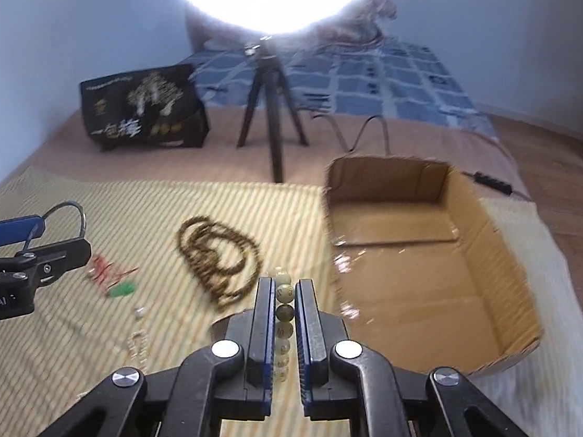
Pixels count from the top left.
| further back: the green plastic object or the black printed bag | The black printed bag |
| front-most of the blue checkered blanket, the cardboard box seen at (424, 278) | The cardboard box |
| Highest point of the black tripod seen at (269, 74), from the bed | 15 centimetres |
